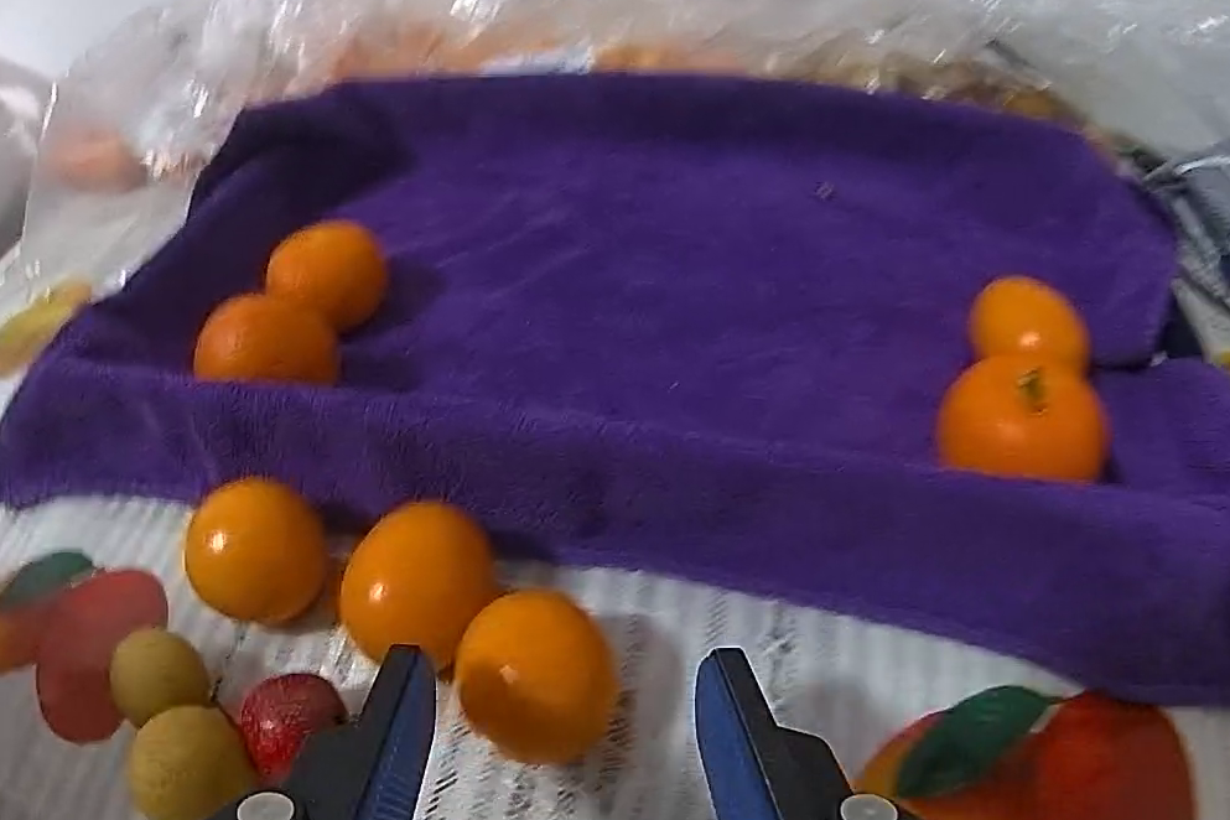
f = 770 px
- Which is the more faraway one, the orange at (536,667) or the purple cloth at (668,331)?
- the purple cloth
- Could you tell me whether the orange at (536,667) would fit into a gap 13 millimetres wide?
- no
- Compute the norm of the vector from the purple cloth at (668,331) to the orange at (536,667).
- 121 millimetres
